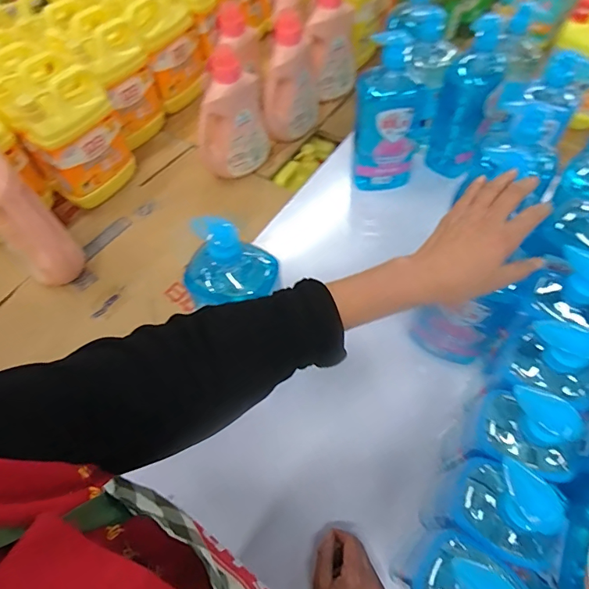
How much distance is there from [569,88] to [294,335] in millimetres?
613

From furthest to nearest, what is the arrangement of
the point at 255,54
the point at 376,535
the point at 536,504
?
the point at 255,54 → the point at 376,535 → the point at 536,504

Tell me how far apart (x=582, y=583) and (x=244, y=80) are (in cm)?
79.7

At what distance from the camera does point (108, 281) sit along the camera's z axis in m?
0.766

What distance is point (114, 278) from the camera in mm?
769

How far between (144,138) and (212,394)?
0.769m

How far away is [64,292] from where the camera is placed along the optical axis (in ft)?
2.475

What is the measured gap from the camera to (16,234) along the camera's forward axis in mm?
670

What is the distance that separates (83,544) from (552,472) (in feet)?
1.326

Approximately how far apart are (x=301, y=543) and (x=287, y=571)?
35 mm

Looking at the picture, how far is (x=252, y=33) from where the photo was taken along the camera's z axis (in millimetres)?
856

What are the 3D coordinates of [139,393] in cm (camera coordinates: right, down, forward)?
(-12.7, 8.1, 35.9)

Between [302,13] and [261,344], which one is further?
[302,13]

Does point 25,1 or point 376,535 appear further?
point 25,1

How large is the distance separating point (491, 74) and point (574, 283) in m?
0.424

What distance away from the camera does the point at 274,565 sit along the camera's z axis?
534 millimetres

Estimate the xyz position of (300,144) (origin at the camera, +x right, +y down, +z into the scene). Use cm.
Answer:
(1.3, -32.6, 95.1)

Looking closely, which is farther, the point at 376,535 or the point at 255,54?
the point at 255,54

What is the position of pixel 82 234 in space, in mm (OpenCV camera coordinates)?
(-402, -113, 828)

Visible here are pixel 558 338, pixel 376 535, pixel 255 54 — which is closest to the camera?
pixel 558 338

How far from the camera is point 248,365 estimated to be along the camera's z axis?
0.400m

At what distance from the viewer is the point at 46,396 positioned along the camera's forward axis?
315 millimetres

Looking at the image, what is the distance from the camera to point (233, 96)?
2.505 ft
